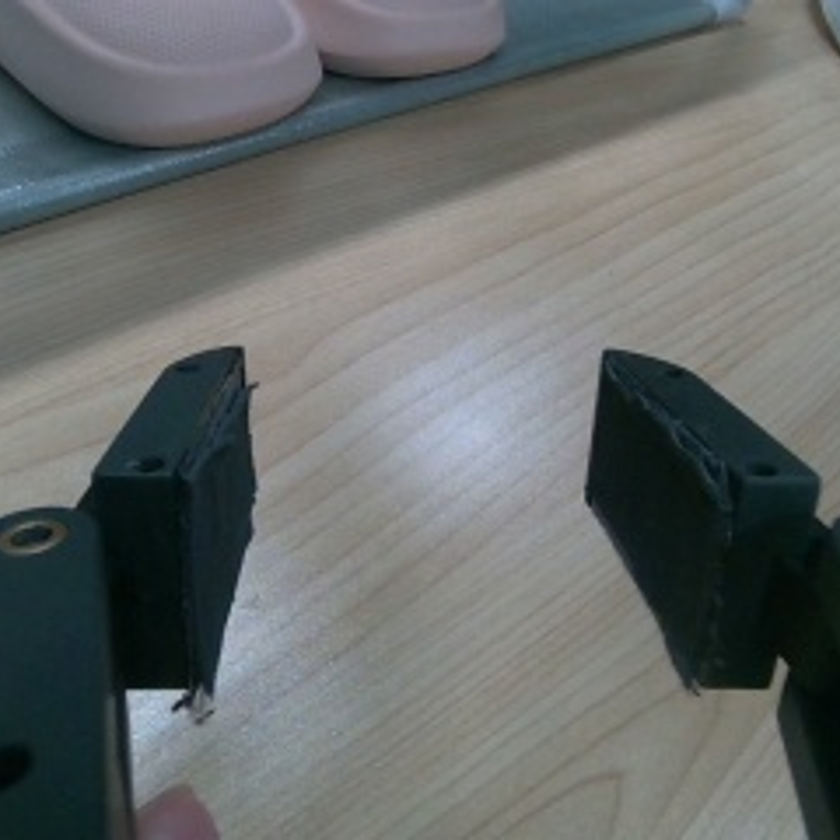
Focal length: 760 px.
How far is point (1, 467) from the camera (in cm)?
16.8
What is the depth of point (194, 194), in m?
0.229
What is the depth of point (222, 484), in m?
0.092
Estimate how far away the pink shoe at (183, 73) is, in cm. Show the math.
True span ≈ 9.0 cm
Opposite edges: (8, 73), (320, 73)
Span in the image = 320 − 8 = 312 px
Distance = focal length × true span ÷ span in the image = 760 × 9.0 ÷ 312 = 21.9 cm
